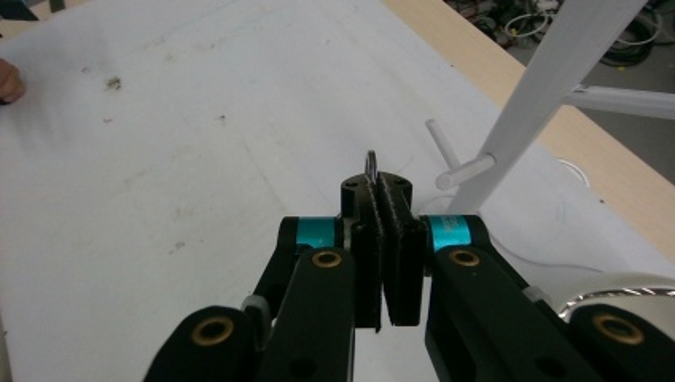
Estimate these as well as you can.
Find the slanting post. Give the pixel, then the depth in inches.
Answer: <550, 88>, 5.1 inches
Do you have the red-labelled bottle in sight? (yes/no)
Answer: No
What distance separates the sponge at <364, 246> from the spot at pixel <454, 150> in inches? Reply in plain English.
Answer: No sponge in view, so I can't say.
